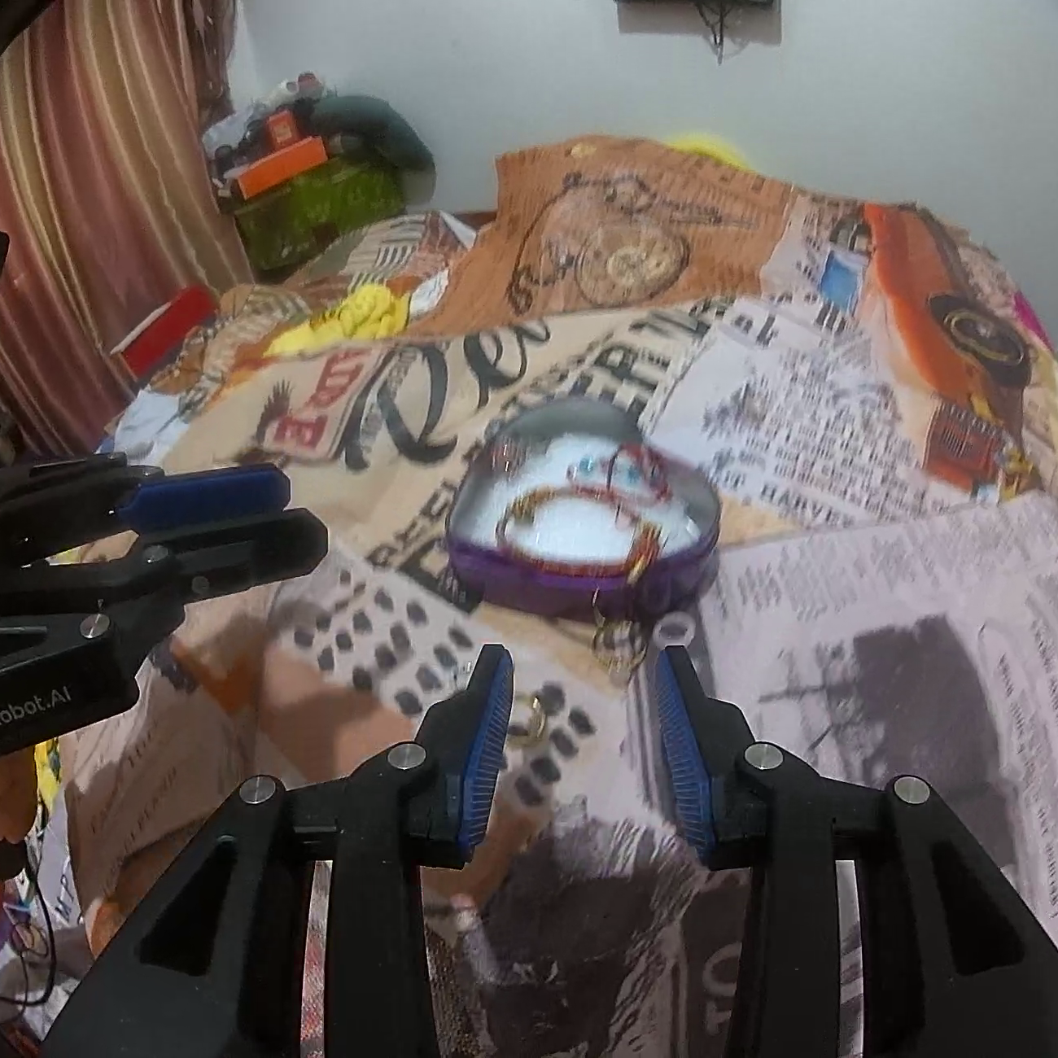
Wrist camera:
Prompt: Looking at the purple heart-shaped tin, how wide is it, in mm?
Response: 98 mm

